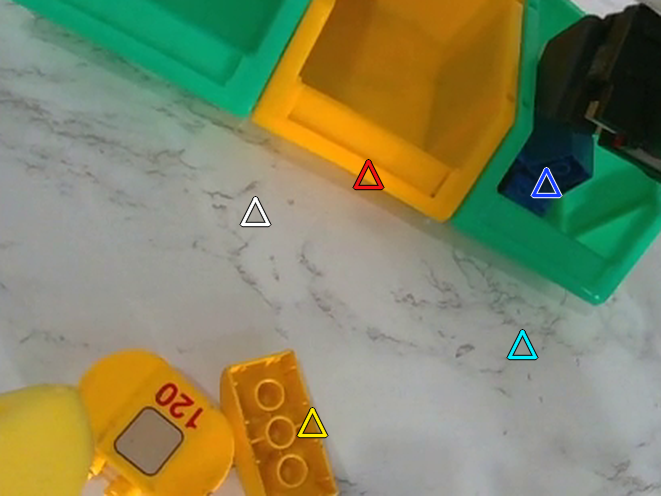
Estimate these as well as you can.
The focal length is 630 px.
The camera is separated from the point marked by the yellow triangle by 27.2 centimetres.
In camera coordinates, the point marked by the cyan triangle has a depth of 37.4 centimetres.
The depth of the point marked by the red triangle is 33.2 centimetres.
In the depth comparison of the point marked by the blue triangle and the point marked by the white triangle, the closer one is the point marked by the white triangle.
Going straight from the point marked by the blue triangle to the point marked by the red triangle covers 13.8 centimetres.
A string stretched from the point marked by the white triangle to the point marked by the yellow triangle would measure 11.2 centimetres.
